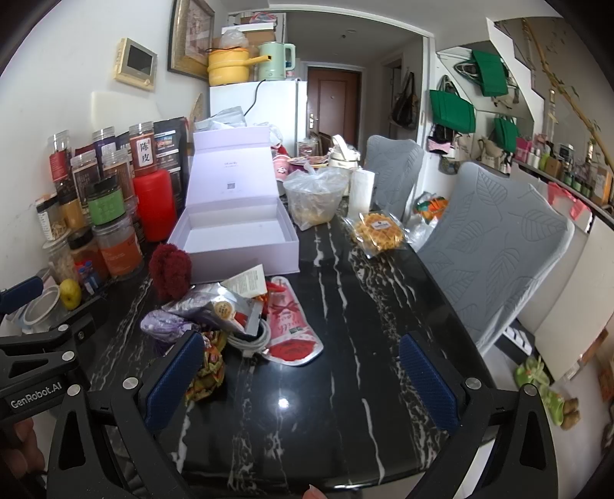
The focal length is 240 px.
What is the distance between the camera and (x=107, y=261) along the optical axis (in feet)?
1.07

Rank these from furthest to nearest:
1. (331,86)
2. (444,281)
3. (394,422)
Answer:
(331,86) → (444,281) → (394,422)

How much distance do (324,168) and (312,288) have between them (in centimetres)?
32.5

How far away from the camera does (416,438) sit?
168 mm

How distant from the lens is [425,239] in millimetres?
1749

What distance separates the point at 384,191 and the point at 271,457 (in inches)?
33.79

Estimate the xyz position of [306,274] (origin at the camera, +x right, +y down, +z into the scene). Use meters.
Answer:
(0.008, 0.021, 0.392)

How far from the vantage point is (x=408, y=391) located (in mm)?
217

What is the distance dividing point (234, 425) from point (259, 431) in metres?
0.03

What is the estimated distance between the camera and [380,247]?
1.364ft

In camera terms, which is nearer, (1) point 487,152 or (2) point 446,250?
(2) point 446,250

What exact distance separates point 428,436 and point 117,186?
56.4 cm

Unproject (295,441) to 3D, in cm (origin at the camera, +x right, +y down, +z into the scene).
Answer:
(-0.6, 16.8, 17.6)

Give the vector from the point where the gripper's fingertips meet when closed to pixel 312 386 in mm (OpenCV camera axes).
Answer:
(10, 97, 100)

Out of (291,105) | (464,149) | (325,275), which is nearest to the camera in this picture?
(325,275)

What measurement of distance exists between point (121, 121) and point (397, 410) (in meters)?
0.90

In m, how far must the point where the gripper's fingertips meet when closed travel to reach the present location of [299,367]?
0.15

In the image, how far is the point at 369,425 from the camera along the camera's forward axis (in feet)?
0.62

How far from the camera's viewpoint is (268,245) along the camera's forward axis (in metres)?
0.36

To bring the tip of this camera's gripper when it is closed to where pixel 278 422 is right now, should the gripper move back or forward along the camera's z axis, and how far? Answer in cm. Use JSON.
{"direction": "forward", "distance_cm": 6.4}

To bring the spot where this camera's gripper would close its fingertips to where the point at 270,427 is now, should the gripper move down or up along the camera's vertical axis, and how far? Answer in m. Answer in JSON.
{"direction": "down", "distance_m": 0.123}

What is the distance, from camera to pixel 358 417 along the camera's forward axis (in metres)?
0.20

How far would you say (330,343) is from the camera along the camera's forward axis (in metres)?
0.28

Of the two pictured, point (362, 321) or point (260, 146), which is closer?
point (362, 321)

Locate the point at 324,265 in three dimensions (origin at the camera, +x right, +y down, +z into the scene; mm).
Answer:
(40, 5, 417)

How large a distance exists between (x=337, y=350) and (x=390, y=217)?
1.009 feet
